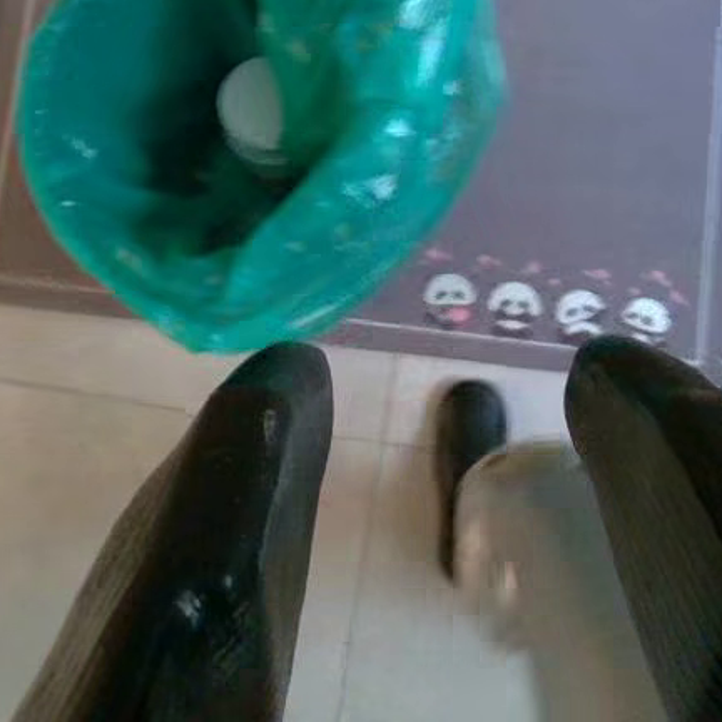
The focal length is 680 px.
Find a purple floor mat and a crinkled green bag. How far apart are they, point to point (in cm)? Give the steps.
Purple floor mat: pixel (600, 171), depth ≈ 66.0 cm
Crinkled green bag: pixel (258, 121), depth ≈ 52.1 cm
Difference in the image plane ≈ 30.5 cm
Depth difference = 66.0 − 52.1 = 13.9 cm
Distance = √(difference in the image plane² + depth difference²) = √(30.5² + 13.9²) = 33.5 cm
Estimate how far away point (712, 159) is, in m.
0.67
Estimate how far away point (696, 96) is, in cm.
67.0
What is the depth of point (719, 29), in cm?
67.5
